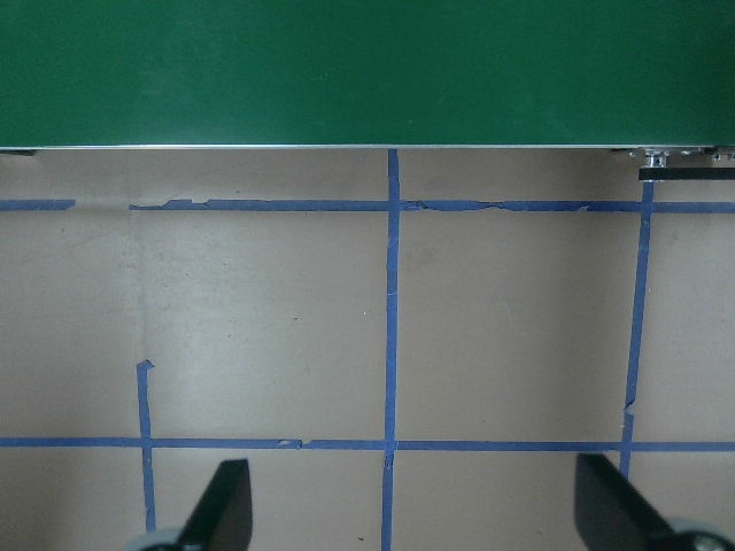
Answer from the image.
Prompt: depth from camera for the spot at pixel x=221, y=487
Round it.
Response: 13 centimetres, roughly.

Prompt: depth from camera for the spot at pixel x=517, y=484
Round it.
Response: 55 centimetres, roughly.

Prompt: depth from camera for the spot at pixel x=48, y=527
Round it.
Response: 56 centimetres, roughly.

Prompt: depth from camera for the spot at pixel x=128, y=39
Round it.
Response: 41 centimetres, roughly.

Prompt: depth from camera for the spot at pixel x=561, y=111
Round it.
Response: 42 centimetres, roughly.

